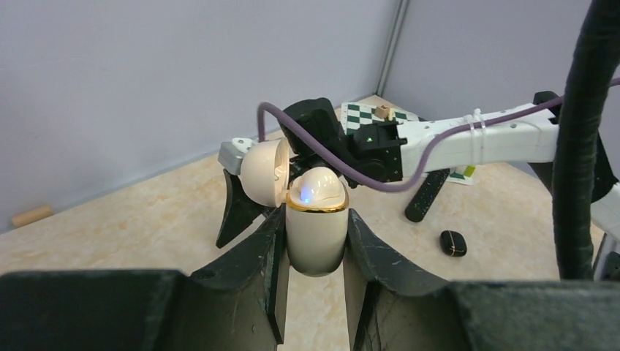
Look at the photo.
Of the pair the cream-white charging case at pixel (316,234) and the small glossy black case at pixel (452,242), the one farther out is the small glossy black case.
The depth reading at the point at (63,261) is 47.4 cm.
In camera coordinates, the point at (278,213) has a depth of 13.3 cm.
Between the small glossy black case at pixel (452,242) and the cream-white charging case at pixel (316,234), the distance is 54.4 cm.
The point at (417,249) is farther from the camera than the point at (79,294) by 54.9 cm.
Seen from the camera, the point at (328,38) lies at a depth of 83.1 cm.
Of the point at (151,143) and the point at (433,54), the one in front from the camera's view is the point at (151,143).
